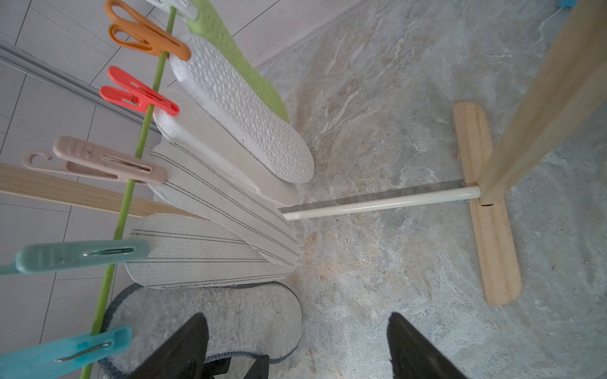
to reach the shoe insoles at (230, 209) do the jaws go right? Write 1 for yes and 0 for no.
=> 0
Need depth of the shoe insoles at (230, 209) from the camera. A rough figure will do.
=> Roughly 9 inches
